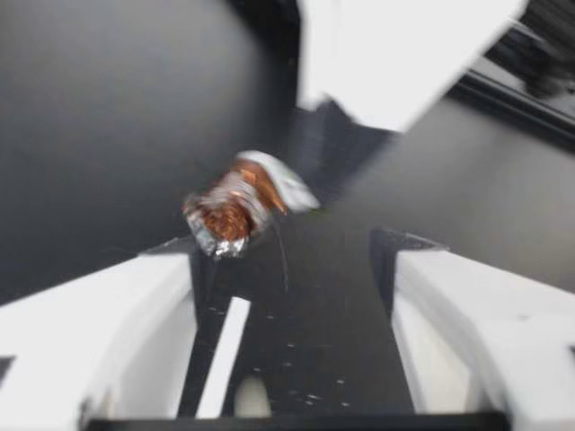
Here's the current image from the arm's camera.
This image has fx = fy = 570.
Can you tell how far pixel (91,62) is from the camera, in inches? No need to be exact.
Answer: Roughly 16 in
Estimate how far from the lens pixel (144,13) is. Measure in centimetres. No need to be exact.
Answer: Roughly 46 cm
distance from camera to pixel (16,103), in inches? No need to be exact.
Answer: Roughly 14 in
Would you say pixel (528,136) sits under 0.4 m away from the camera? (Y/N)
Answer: N
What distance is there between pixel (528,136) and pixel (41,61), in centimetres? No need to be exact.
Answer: Roughly 43 cm
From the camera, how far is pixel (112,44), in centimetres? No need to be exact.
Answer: Roughly 42 cm
